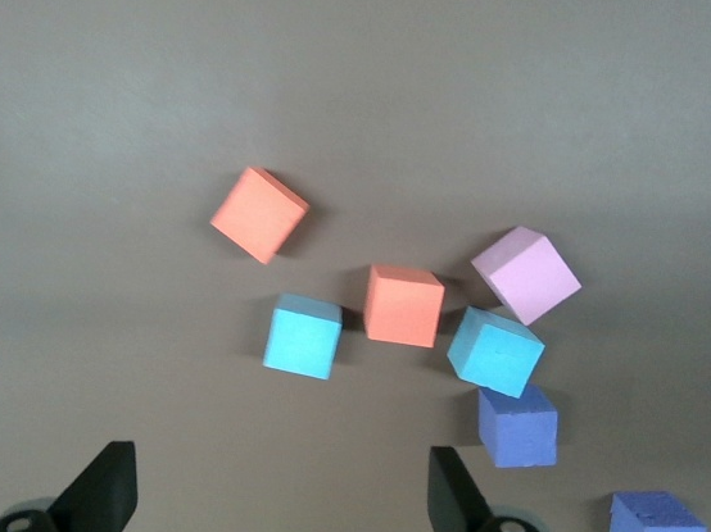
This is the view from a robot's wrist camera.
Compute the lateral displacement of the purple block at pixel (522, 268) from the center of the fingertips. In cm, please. 19.4 cm right
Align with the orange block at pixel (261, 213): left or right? Left
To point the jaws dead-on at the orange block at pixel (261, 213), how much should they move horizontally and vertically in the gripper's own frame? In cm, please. 3.7 cm left; 10.0 cm up
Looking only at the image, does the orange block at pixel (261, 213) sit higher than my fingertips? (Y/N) Y
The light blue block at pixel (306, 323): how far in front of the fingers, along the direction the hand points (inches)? 11.8 in
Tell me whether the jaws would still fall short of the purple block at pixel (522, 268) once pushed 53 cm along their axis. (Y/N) N
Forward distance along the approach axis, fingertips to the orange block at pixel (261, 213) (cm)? 28.4 cm
